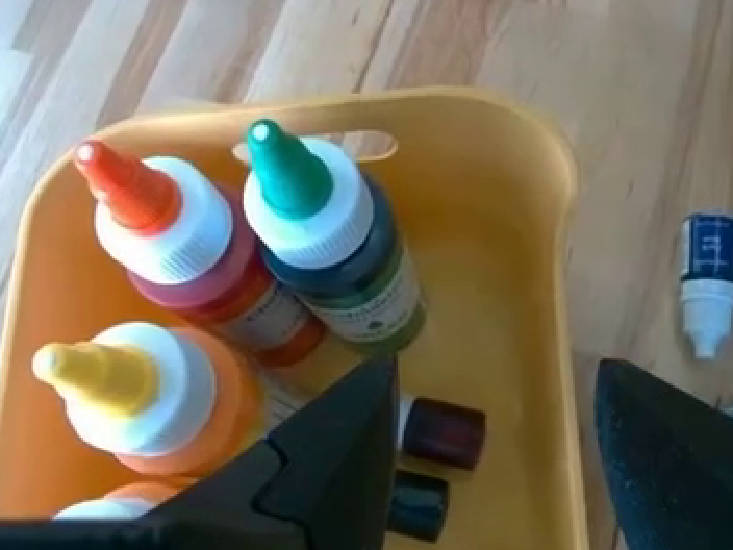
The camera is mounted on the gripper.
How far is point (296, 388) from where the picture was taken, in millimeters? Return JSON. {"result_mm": 231}
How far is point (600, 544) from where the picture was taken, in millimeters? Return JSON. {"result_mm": 205}
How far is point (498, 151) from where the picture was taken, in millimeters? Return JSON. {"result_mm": 186}
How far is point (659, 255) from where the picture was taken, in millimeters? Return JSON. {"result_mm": 230}
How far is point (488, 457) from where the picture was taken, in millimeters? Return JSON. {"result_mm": 218}
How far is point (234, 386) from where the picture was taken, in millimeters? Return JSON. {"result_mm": 164}
